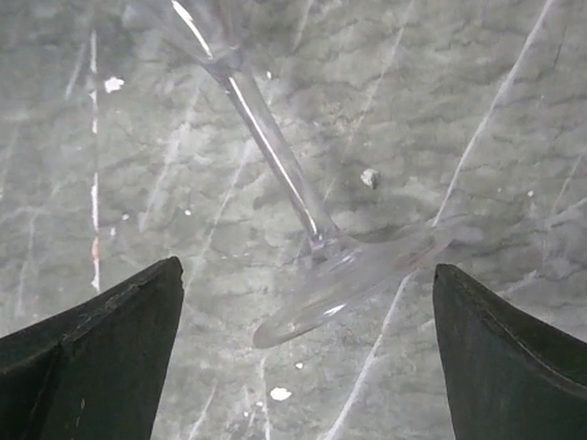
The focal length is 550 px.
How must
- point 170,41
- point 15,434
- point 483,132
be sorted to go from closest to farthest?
point 15,434, point 483,132, point 170,41

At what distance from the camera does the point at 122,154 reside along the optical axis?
229 millimetres

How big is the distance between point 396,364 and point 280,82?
0.377ft

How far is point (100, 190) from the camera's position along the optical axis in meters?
0.235

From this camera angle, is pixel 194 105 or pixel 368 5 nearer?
pixel 368 5

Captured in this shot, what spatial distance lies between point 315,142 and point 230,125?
0.034 metres

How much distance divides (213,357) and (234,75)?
11.4 centimetres

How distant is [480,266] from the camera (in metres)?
0.193

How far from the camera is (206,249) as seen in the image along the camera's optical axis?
0.736 ft

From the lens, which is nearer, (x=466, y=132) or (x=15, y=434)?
(x=15, y=434)

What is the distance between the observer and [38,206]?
24.6 cm

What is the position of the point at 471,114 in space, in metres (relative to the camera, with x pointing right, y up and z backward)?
(0.062, 0.037, -0.186)

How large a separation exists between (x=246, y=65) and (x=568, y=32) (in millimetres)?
114

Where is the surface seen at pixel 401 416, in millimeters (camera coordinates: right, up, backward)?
(42, -75, -210)

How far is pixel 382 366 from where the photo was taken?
0.209 meters

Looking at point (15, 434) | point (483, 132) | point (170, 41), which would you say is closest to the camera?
point (15, 434)

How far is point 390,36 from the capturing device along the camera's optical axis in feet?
0.624

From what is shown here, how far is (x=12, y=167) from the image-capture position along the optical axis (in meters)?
0.247

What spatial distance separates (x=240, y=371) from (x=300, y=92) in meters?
0.114

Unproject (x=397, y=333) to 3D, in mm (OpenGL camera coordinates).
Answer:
(39, -42, -206)

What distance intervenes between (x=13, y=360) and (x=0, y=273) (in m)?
0.197

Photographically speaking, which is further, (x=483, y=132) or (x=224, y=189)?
(x=224, y=189)

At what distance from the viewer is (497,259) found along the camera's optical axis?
190 mm
